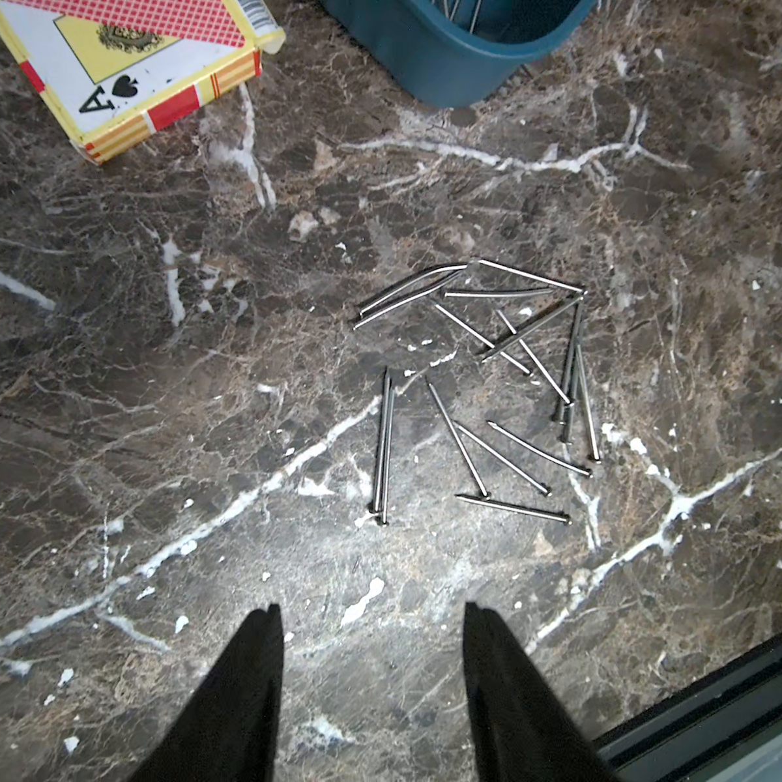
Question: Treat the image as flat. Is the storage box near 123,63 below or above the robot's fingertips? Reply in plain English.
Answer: The storage box near 123,63 appears above the robot's fingertips in the image.

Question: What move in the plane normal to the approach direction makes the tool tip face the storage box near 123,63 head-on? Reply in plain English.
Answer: The move is 11.1 centimetres to the left and 11.7 centimetres up.

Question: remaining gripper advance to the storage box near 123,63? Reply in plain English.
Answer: 16.9 centimetres in the pointing direction.

